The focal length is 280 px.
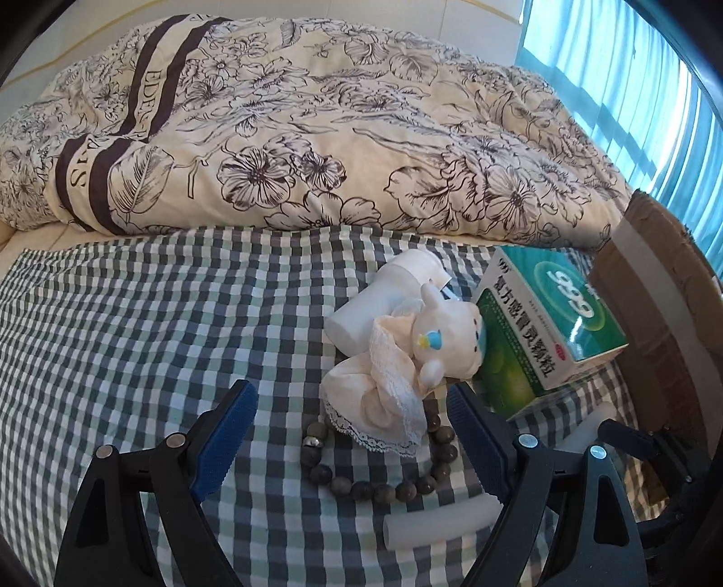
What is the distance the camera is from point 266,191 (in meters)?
0.22

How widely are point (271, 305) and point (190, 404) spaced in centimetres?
9.3

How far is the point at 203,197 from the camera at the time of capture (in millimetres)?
213

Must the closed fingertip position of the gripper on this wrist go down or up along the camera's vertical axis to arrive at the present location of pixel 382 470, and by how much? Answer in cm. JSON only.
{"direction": "down", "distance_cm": 5.5}

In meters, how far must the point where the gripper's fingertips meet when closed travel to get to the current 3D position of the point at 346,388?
0.004

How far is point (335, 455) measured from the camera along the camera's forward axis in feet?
0.46

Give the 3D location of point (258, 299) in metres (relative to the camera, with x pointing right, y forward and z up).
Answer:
(-0.070, 0.205, 0.008)

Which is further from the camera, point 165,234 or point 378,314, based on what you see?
point 165,234

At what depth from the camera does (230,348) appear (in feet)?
0.57

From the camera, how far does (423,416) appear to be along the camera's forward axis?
0.434 feet

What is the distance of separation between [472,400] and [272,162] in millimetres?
242

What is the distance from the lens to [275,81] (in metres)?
0.34

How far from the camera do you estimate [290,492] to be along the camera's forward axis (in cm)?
12.1

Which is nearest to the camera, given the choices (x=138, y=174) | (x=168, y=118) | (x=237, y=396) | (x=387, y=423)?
(x=237, y=396)

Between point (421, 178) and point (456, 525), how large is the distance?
0.28m

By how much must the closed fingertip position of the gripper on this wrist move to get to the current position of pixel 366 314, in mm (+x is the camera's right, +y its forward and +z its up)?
(10, 40, 32)

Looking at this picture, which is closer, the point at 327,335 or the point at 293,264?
the point at 327,335

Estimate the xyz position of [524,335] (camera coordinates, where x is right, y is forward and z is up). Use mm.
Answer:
(97, 133, -14)

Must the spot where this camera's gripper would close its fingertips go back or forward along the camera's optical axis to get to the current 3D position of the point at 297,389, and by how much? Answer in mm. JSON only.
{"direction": "forward", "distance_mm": 32}

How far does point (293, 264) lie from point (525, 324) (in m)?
0.18

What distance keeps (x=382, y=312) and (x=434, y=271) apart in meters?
0.06

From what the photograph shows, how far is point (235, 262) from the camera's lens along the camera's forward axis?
0.23 m

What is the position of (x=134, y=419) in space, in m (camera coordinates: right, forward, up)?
(-0.140, 0.130, -0.071)

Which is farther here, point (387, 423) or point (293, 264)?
point (293, 264)

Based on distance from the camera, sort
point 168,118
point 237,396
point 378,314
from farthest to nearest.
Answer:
point 168,118 > point 378,314 > point 237,396

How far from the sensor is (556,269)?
14.8 cm

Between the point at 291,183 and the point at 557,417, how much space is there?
291 millimetres
